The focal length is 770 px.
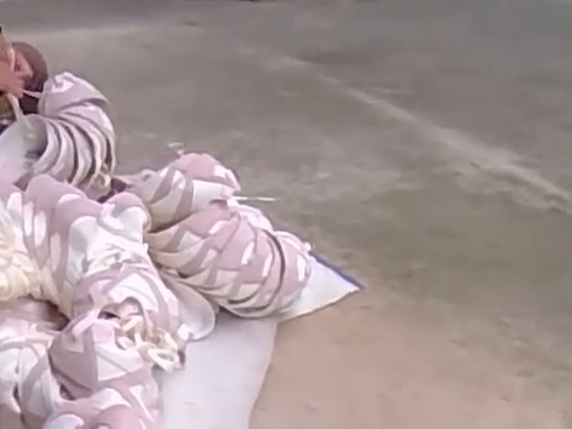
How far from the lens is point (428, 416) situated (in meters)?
1.19

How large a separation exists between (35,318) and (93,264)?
0.14m

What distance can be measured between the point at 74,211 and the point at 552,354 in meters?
0.84

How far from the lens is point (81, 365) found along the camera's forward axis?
1015 mm

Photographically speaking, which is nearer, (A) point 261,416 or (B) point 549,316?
(A) point 261,416

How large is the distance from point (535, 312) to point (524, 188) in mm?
725

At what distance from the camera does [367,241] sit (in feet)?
5.62

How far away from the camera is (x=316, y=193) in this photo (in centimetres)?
205.4

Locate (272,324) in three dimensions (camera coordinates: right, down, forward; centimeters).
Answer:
(-2.6, 20.1, 140.0)

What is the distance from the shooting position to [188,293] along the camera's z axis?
1.34 meters

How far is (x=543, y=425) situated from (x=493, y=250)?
0.56 metres

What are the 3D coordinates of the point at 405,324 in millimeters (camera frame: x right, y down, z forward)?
(220, 205, 1450)

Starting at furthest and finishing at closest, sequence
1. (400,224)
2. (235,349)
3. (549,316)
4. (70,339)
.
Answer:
(400,224) → (549,316) → (235,349) → (70,339)

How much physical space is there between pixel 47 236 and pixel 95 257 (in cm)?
9.6

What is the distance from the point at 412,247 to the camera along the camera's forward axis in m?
1.67

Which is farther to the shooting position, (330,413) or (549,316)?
(549,316)

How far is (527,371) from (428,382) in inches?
6.47

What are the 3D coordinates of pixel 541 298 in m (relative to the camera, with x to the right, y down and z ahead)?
(0.481, 0.161, 1.503)

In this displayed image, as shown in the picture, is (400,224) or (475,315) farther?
(400,224)

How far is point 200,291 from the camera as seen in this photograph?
1328 mm

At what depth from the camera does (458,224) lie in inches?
70.14

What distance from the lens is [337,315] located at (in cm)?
146.8

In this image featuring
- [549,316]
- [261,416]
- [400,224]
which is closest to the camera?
[261,416]
